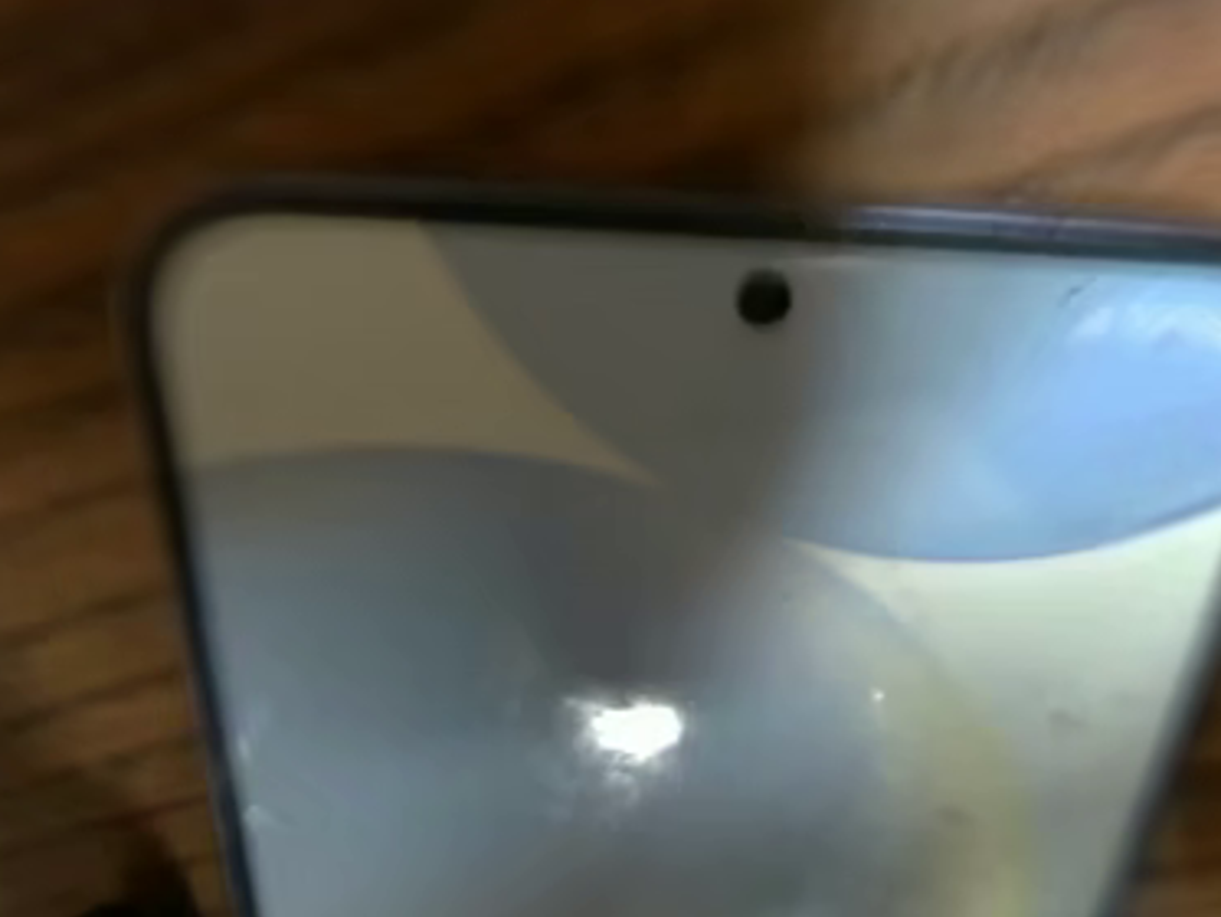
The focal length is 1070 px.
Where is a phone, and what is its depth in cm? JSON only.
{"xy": [718, 515], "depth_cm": 7.9}
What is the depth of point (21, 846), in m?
0.090
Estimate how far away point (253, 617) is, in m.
0.081
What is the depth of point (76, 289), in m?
0.068
